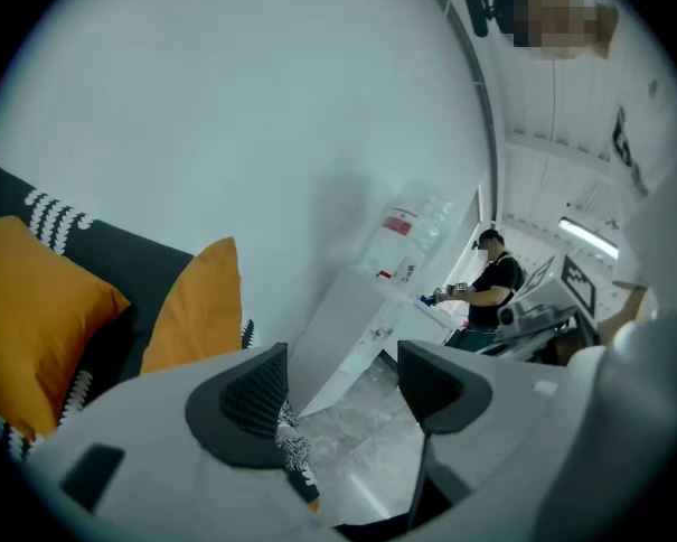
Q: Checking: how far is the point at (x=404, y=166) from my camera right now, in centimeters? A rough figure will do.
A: Roughly 75 centimeters.
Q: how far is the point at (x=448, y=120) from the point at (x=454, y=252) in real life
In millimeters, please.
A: They're about 2072 millimeters apart.
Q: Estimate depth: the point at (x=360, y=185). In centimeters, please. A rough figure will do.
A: Somewhere near 67 centimeters.
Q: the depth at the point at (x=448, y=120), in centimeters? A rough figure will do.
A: Its depth is about 75 centimeters.
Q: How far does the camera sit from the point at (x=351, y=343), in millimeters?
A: Maybe 651 millimeters.
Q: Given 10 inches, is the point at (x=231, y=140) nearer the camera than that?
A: No
